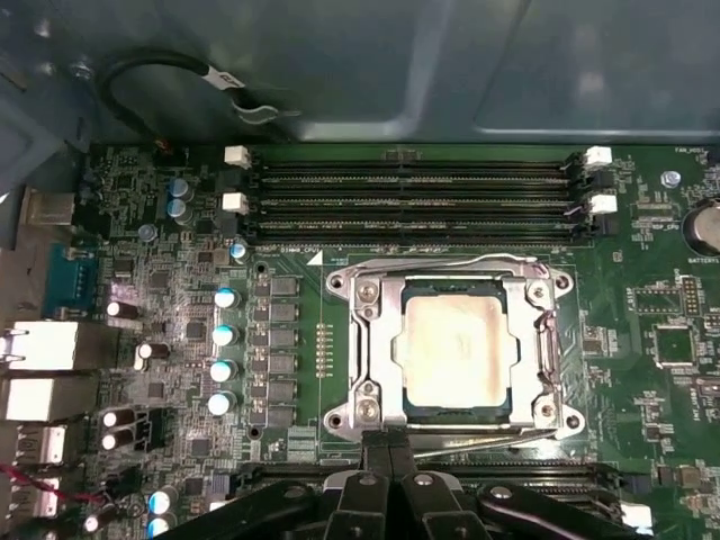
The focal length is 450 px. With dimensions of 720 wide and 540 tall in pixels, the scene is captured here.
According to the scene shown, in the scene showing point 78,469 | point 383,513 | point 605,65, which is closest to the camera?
point 383,513

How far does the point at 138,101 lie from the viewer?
16.5 cm

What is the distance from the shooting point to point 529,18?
0.128 m

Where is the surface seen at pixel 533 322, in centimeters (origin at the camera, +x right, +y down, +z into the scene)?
(7.0, 1.9, 17.7)

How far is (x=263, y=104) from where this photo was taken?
6.95 inches

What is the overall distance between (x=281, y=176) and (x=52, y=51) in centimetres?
8.8

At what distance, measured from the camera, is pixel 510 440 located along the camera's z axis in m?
0.173

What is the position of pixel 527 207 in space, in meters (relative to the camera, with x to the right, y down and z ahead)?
(0.072, -0.029, 0.189)

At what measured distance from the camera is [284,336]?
176mm

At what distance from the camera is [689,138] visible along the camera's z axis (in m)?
0.194

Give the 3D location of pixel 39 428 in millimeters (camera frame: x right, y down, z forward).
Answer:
(-116, 56, 161)

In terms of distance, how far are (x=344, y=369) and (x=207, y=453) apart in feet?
0.206

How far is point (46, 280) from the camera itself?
0.572ft

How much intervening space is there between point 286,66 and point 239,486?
0.488 ft

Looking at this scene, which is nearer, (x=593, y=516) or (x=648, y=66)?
(x=593, y=516)

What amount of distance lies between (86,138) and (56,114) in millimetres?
17

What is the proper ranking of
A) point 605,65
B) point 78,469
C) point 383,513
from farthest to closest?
point 78,469 > point 605,65 > point 383,513

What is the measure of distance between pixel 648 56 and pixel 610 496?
0.153m

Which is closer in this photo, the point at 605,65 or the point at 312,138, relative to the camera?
the point at 605,65

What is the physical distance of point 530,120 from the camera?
0.183 metres

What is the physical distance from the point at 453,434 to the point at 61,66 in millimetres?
188

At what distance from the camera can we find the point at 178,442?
0.175 metres
